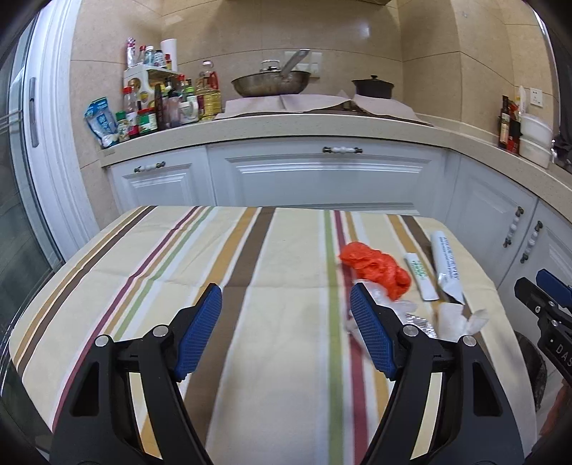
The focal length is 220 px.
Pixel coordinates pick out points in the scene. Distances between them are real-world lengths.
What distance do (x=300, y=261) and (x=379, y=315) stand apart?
21.9 centimetres

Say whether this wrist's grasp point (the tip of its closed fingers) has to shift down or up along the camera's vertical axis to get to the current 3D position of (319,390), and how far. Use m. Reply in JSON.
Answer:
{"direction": "down", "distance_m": 0.100}

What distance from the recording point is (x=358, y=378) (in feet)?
0.511

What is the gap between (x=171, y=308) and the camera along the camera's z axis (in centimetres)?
22.7

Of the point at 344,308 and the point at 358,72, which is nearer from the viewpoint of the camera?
the point at 344,308

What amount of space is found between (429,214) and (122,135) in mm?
1140

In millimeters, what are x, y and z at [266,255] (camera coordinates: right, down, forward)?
(-29, 35, 314)

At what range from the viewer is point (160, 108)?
0.564 m

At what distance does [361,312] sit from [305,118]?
551 millimetres

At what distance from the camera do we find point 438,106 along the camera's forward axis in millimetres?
690

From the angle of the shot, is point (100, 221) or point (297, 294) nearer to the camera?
point (297, 294)

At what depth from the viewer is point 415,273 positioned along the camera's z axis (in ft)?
0.832

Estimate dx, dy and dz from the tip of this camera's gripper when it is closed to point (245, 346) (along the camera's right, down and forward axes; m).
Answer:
(-0.040, 0.077, 0.060)

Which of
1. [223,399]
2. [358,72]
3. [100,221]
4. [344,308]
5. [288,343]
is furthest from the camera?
[358,72]

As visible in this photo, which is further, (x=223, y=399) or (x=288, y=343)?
(x=288, y=343)

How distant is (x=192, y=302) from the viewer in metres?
0.237

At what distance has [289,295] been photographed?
0.248 meters

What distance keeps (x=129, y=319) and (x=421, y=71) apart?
133.9 centimetres

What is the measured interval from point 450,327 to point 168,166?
736 millimetres

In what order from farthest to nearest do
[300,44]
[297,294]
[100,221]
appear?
[300,44] > [100,221] > [297,294]

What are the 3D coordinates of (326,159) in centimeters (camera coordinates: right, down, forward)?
(11.6, -20.8, 61.3)

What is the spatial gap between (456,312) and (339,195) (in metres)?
0.542

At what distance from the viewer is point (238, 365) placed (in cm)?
17.2

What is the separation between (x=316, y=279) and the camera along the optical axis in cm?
27.1

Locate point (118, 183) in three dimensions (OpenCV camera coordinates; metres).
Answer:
(-0.592, -0.168, 0.594)

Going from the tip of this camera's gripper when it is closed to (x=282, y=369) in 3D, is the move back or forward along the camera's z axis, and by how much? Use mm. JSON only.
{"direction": "forward", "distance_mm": 39}

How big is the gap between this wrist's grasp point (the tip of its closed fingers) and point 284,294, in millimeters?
126
